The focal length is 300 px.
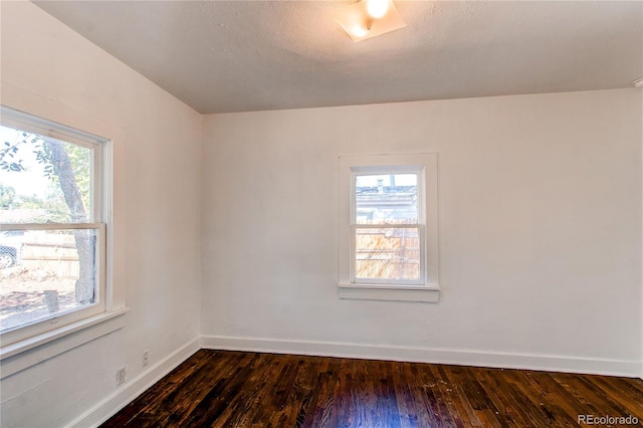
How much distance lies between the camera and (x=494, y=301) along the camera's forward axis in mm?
2672

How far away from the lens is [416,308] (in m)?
2.78

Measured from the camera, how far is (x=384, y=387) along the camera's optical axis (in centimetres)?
236

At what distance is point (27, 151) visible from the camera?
5.25 feet

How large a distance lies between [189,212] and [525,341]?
330 cm

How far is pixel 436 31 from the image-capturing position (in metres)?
1.74

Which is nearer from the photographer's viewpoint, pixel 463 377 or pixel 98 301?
pixel 98 301

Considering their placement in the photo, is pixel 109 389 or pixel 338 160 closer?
pixel 109 389

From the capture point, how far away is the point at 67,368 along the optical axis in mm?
1733

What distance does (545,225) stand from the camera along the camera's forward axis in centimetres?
260

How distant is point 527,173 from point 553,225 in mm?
498

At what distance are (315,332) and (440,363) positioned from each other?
1.18 m

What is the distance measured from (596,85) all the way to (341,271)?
2644 millimetres

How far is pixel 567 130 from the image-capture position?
2572mm

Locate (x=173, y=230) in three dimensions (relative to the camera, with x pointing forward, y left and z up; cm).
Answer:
(268, 133, -15)

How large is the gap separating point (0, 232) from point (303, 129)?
2254 mm

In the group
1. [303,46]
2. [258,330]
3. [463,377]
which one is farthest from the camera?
[258,330]

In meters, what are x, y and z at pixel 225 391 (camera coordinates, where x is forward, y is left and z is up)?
(2.29, 0.74, -1.36)

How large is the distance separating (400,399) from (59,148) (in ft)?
9.15

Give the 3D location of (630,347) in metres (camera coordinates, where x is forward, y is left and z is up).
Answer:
(2.48, -2.57, -1.11)

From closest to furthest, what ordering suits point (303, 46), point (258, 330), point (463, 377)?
point (303, 46), point (463, 377), point (258, 330)

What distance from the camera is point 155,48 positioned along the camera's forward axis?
6.31ft

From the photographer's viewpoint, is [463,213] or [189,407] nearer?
[189,407]
